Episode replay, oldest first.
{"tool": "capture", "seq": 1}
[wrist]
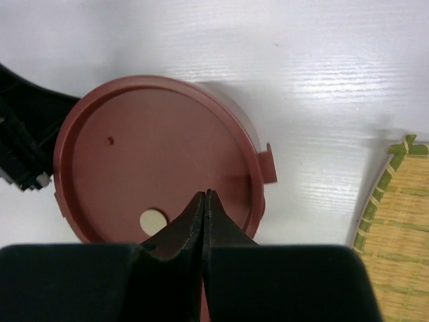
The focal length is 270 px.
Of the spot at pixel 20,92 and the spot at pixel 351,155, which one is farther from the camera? From the camera's viewpoint, the farther of the spot at pixel 351,155 and the spot at pixel 20,92 is the spot at pixel 351,155.
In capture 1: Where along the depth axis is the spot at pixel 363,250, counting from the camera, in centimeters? The distance from the camera to the spot at pixel 363,250 is 25.2 cm.
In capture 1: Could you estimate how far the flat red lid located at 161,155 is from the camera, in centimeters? From where the picture was taken, the flat red lid located at 161,155 is about 17.6 cm away.
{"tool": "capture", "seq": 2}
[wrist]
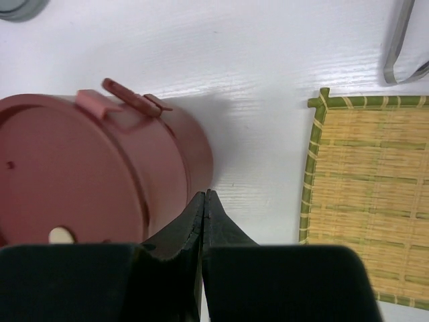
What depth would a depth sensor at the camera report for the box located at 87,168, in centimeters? The camera sees the box located at 87,168 at a depth of 16.2 cm.
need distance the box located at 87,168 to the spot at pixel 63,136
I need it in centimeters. The actual distance between the box located at 87,168 and the spot at pixel 63,136 is close to 2.4 cm.
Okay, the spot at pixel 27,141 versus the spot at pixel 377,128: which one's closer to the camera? From the camera's viewpoint, the closer of the spot at pixel 27,141 and the spot at pixel 377,128 is the spot at pixel 27,141.
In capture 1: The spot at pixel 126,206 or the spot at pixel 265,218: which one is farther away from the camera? Out of the spot at pixel 126,206 and the spot at pixel 265,218, the one further from the camera is the spot at pixel 265,218.
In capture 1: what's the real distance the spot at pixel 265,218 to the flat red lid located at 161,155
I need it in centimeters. distance from the spot at pixel 265,218 to the flat red lid located at 161,155 is roughly 14.2 cm
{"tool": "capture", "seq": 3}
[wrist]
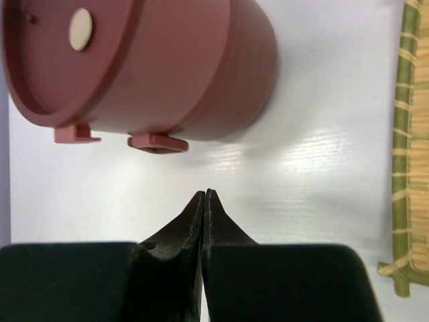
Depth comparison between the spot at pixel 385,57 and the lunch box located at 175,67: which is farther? Comparing the lunch box located at 175,67 and the spot at pixel 385,57, the more distant object is the spot at pixel 385,57.
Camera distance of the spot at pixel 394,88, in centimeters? The depth at the spot at pixel 394,88 is 19.2 cm.
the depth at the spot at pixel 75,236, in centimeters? The photo places the spot at pixel 75,236 at a depth of 43.7 cm.
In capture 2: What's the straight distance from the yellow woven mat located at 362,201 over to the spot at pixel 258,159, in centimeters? In the real scene, the yellow woven mat located at 362,201 and the spot at pixel 258,159 are separated by 11.4 cm, point to point.
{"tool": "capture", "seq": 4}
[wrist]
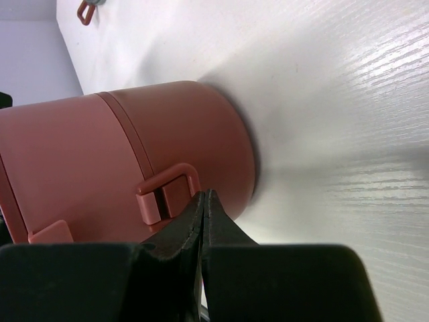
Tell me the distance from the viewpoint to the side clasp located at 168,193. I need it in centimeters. The side clasp located at 168,193 sits 15.8 cm from the camera.
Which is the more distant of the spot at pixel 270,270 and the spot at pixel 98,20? For the spot at pixel 270,270 versus the spot at pixel 98,20, the deeper object is the spot at pixel 98,20.
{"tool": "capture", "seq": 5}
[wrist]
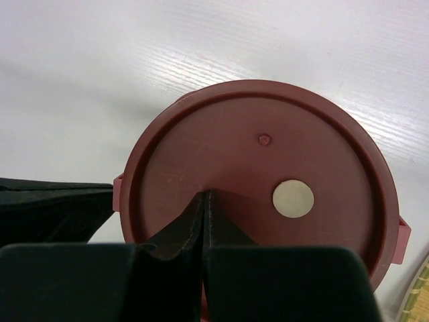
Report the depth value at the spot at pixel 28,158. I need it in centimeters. By my estimate, the spot at pixel 28,158 is 35.8 cm from the camera.
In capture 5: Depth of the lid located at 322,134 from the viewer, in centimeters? Measured from the camera, the lid located at 322,134 is 13.1 cm away.
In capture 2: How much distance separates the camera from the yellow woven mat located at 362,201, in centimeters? Looking through the camera, the yellow woven mat located at 362,201 is about 26.8 cm away.
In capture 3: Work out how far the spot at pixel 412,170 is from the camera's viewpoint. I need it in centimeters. From the lens, the spot at pixel 412,170 is about 17.8 cm away.
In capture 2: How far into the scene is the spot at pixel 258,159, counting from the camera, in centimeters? The spot at pixel 258,159 appears at a camera distance of 29.3 cm.
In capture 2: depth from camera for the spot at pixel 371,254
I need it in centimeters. In camera coordinates, the spot at pixel 371,254 has a depth of 27.5 cm.
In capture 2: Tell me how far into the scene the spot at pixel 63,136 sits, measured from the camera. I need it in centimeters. The estimated depth of the spot at pixel 63,136 from the camera is 16.0 cm.
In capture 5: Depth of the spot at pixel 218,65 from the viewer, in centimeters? The estimated depth of the spot at pixel 218,65 from the camera is 28.6 cm.
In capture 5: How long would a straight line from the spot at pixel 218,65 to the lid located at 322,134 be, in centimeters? distance from the spot at pixel 218,65 to the lid located at 322,134 is roughly 18.6 cm
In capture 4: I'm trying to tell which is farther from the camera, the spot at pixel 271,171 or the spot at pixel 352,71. From the camera's viewpoint, the farther of the spot at pixel 271,171 and the spot at pixel 352,71 is the spot at pixel 271,171.
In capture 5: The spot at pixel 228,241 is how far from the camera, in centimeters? The depth at the spot at pixel 228,241 is 8.0 cm.
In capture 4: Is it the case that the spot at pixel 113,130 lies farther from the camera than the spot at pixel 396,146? Yep
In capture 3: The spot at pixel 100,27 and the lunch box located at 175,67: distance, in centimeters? Straight-line distance, the spot at pixel 100,27 to the lunch box located at 175,67: 3.9 cm.
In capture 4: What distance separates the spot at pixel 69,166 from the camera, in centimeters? From the lens, the spot at pixel 69,166 is about 14.0 cm away.
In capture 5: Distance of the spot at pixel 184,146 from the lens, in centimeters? Along the camera's viewing axis, the spot at pixel 184,146 is 14.7 cm out.
